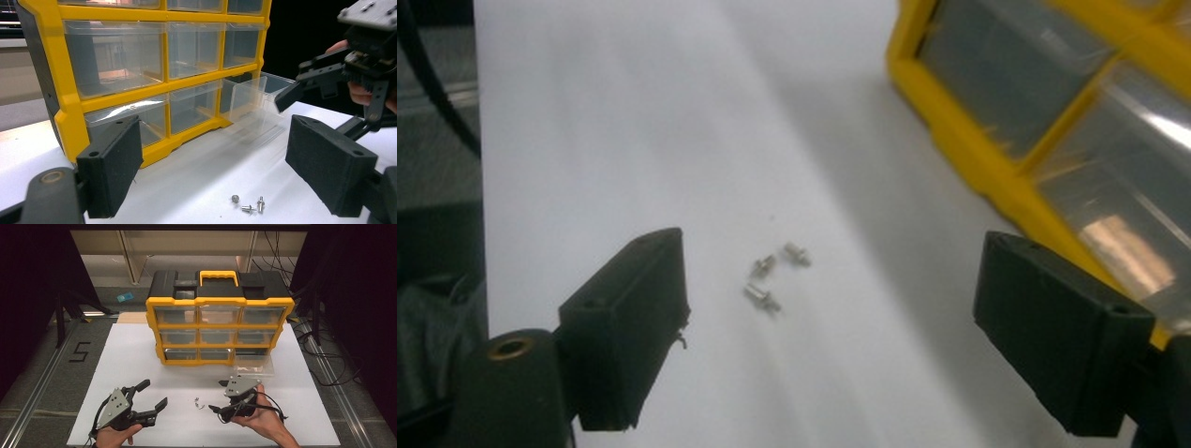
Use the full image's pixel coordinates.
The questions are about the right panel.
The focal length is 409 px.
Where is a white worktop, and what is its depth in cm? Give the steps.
Pixel: (585, 140)
Edge pixels: (485, 224), (1010, 224)
Apparent span = 1010 − 485 = 525 px
Physical span ≈ 29.4 cm
Depth = focal length × physical span / apparent span = 409 × 29.4 / 525 = 22.9 cm
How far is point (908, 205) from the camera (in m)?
0.250
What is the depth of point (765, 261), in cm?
21.1
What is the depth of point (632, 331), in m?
0.070
